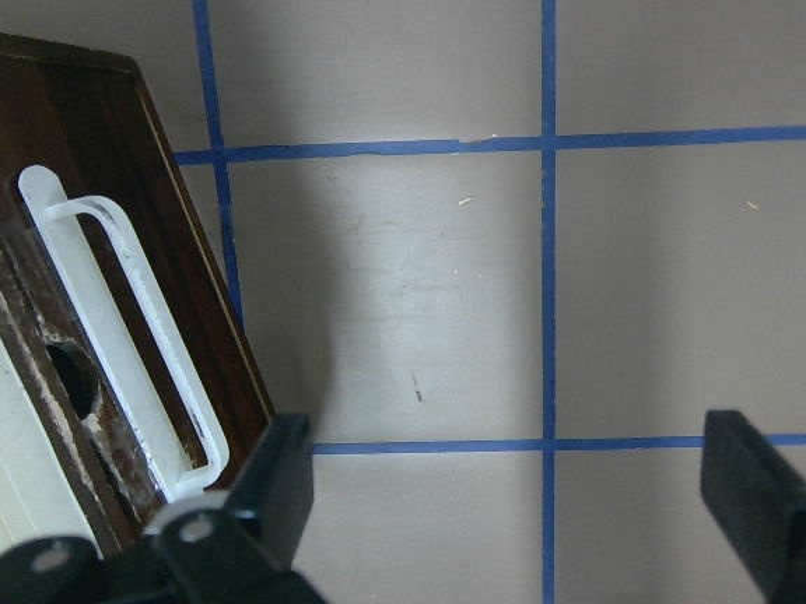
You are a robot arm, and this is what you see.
1. Sanity check: how long is the white handle at (53, 211) really? (Unit: centimeters) Tell me briefly.
End to end, the white handle at (53, 211) spans about 16.4 cm.
